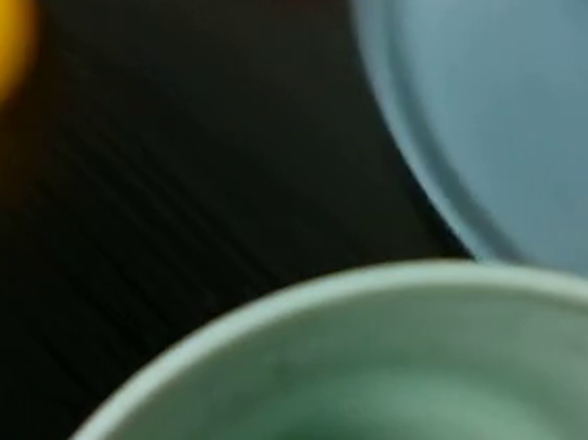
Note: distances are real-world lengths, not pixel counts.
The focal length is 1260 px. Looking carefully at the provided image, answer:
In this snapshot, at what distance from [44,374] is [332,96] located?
87 mm

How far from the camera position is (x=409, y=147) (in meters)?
0.27

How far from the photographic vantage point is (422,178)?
263mm

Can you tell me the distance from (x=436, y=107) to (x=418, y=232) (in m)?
0.03

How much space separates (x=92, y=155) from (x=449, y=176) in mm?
82

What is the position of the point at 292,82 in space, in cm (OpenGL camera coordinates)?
(0.0, 3.1, -28.4)

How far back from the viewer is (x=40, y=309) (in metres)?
0.27

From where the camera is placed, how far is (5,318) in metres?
0.28

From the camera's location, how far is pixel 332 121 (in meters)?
0.28

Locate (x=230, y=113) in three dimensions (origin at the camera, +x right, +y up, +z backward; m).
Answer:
(-0.014, 0.024, -0.284)

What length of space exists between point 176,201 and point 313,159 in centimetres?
3.2

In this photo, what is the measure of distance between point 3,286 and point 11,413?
1.14 inches

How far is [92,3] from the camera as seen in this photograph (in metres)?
0.30

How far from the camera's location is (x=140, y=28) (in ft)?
0.97

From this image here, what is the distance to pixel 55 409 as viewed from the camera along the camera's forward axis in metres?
0.27

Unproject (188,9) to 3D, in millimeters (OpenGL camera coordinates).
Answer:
(-24, 49, -296)

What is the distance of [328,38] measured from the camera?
0.29 metres

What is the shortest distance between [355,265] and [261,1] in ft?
0.23
